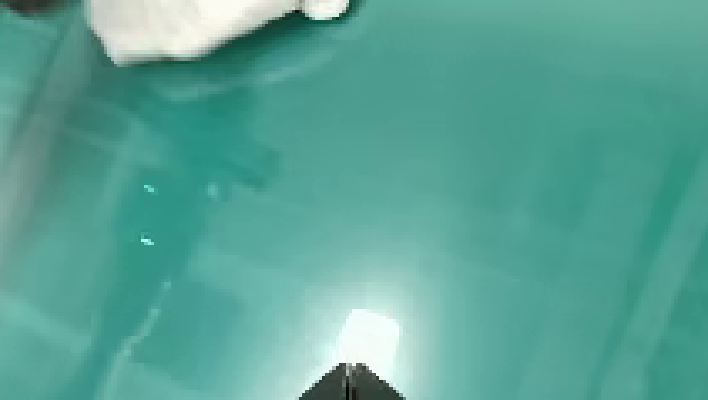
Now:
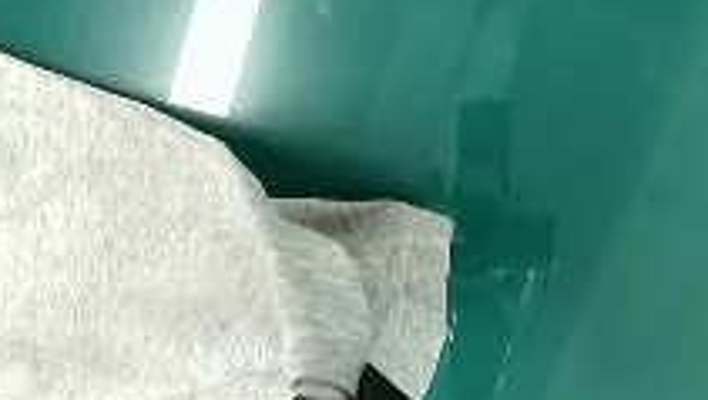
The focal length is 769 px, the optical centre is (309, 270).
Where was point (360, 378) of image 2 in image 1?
on the gripper
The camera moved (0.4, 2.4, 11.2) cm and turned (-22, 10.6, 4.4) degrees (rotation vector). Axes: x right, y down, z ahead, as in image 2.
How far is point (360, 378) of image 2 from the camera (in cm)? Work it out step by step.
In image 1: it moves with the camera, so can't triangulate
Estimated depth ≈ 15.5 cm
